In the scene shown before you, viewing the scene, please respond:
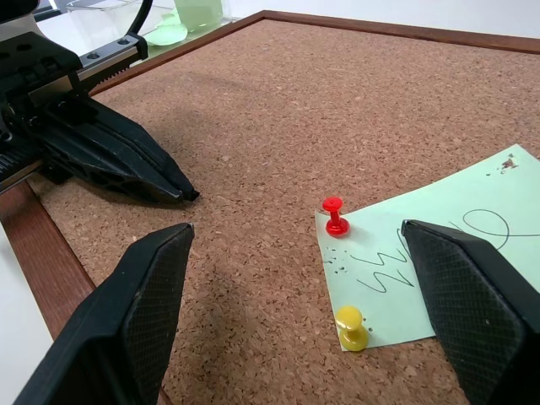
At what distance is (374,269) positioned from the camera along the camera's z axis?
4.21 inches

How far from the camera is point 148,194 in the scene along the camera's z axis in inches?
5.56

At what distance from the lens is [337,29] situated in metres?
0.276

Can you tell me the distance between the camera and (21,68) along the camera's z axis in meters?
0.133

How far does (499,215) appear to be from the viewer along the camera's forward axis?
4.50 inches

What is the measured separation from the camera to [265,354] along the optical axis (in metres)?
0.093

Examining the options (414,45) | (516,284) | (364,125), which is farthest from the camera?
(414,45)

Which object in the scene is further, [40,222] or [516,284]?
[40,222]

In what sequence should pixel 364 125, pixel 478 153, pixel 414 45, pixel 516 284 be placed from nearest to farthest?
pixel 516 284 < pixel 478 153 < pixel 364 125 < pixel 414 45

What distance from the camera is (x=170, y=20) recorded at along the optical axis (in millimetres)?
347

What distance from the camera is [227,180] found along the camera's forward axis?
15.3 centimetres

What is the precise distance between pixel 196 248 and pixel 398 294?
73 millimetres

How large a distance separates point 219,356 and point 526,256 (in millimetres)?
100

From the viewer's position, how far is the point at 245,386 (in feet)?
0.288

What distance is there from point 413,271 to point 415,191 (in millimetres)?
39

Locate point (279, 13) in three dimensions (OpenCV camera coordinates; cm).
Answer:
(1.5, -19.2, 32.8)

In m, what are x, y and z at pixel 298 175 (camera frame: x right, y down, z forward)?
(0.015, -0.012, 0.148)

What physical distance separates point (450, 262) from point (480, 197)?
0.060 meters

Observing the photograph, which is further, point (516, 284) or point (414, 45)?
point (414, 45)

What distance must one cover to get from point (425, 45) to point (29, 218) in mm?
264

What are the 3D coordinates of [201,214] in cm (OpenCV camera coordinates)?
(-2.7, 0.5, 13.9)

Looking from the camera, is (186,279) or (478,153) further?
(478,153)

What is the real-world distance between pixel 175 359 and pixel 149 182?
7.0 cm
